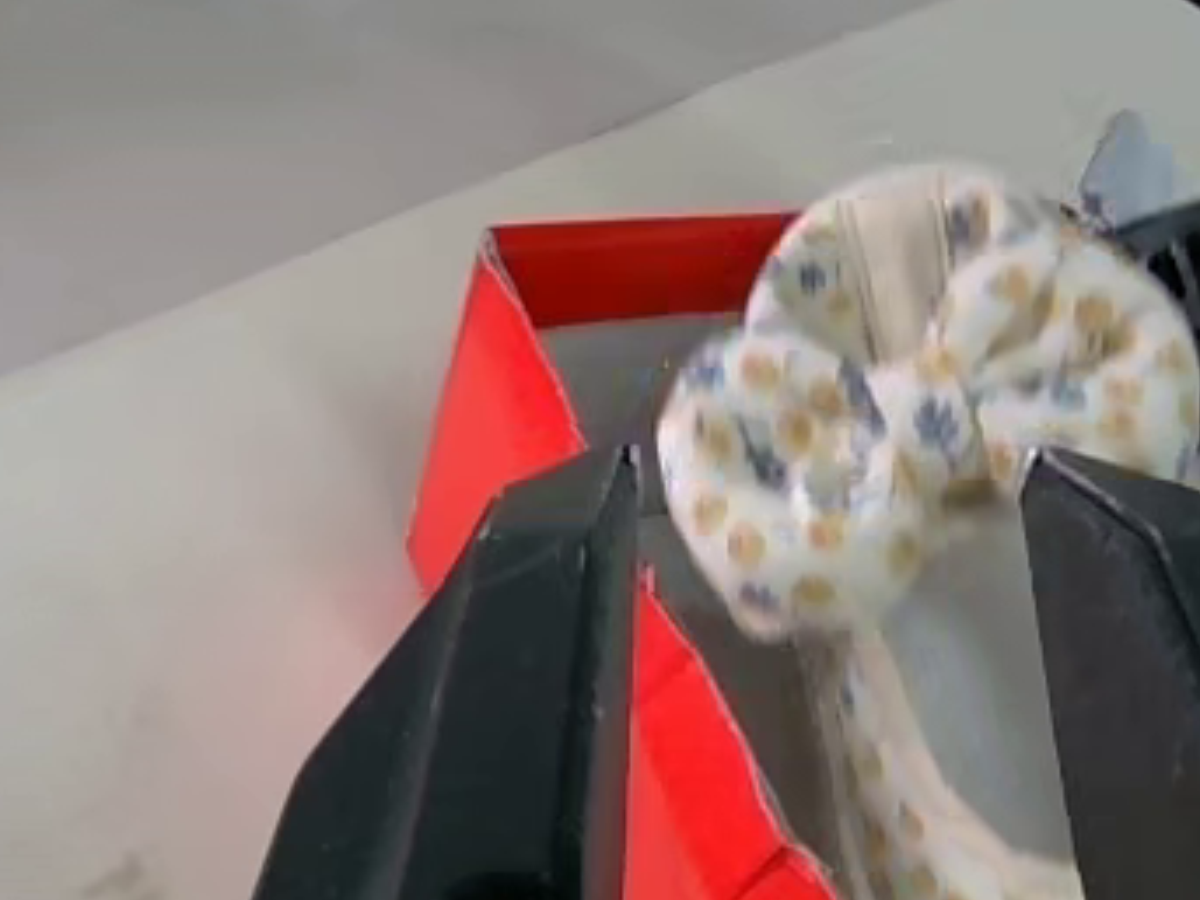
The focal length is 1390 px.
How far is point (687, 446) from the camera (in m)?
0.171
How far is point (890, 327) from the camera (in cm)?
18.1
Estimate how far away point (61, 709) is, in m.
0.229
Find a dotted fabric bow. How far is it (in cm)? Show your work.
Pixel: (830, 460)
Edge pixels: (668, 498), (1140, 269)
Size in pixels = sqrt((1140 - 668)^2 + (498 - 269)^2) = 525 px
Physical size: about 6.4 cm
Distance from the camera = focal length * physical size / size in pixels = 1390 * 6.4 / 525 = 16.9 cm
